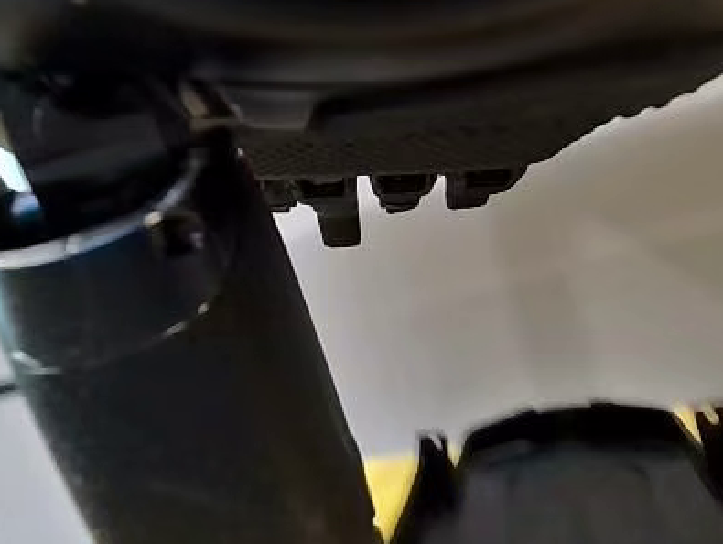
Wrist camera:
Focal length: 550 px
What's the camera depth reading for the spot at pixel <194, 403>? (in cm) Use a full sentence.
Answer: Along the camera's viewing axis, the spot at pixel <194, 403> is 5.9 cm out.
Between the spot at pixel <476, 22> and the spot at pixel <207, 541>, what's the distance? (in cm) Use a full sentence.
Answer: As the crow flies, the spot at pixel <476, 22> to the spot at pixel <207, 541> is 6.6 cm.
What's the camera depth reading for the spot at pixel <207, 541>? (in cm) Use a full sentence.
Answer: Seen from the camera, the spot at pixel <207, 541> lies at a depth of 6.5 cm.
